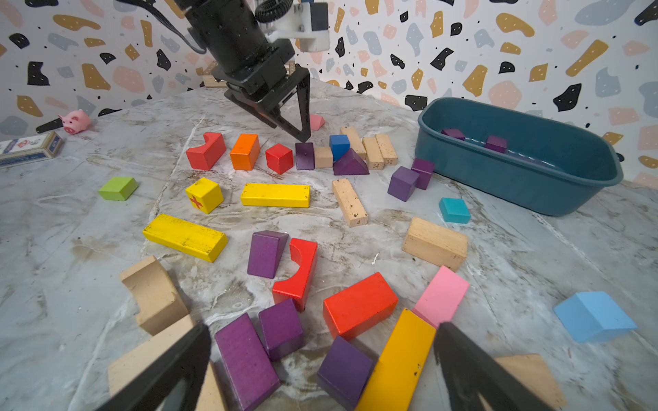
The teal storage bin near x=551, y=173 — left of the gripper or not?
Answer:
no
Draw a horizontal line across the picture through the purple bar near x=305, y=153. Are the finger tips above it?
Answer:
No.
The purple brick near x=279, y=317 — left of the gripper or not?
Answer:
yes
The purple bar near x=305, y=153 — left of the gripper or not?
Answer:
yes
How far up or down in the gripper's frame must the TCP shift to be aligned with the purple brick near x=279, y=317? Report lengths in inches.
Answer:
You'd move 3 inches down.
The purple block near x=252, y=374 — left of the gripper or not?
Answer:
yes
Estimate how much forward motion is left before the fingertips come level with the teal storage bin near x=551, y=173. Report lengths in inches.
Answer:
8 inches in the pointing direction.
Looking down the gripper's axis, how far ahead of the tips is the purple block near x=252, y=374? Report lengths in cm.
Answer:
Around 4 centimeters forward.
